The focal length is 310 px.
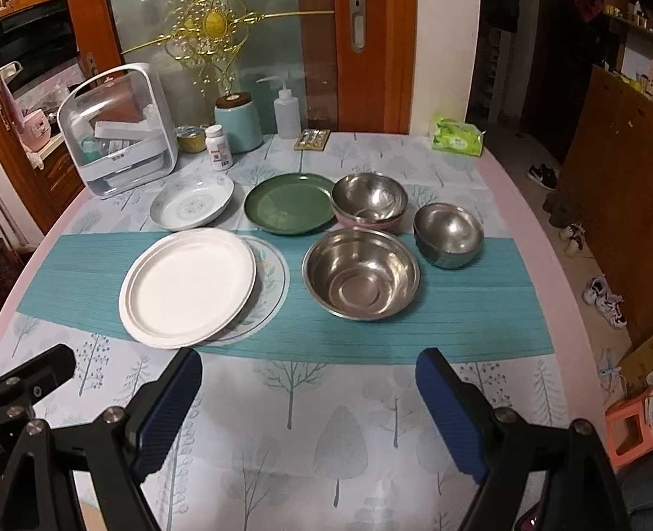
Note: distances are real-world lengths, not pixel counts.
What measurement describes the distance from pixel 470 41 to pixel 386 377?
76.1cm

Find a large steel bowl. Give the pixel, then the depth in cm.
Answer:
(360, 273), 44.6 cm

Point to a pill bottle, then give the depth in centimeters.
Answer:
(218, 147), 60.9 centimeters

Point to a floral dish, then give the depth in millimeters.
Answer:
[192, 205], 571 millimeters

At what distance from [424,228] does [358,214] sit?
0.366 ft

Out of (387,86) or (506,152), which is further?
(506,152)

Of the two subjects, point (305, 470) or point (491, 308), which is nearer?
point (305, 470)

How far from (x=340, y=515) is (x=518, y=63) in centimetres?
367.3

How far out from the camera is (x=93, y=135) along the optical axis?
19.98 inches

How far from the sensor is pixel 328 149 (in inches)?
27.41

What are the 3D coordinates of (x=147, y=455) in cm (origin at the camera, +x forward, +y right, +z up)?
(6.5, -5.1, -5.5)

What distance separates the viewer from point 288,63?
668 mm

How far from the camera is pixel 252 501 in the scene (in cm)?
24.9

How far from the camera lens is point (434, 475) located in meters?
0.262

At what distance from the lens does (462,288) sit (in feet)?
1.396

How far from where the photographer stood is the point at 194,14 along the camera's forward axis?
530mm

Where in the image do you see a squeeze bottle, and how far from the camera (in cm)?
[286, 111], 68.9 cm

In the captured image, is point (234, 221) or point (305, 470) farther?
point (234, 221)

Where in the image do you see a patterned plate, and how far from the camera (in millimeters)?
(270, 288), 436 millimeters

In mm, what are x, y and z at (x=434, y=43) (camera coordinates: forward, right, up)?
(562, 267, 530)

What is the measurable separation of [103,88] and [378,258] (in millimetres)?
707

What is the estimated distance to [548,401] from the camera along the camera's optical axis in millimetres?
299

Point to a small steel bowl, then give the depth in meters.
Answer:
(448,235), 0.452 meters
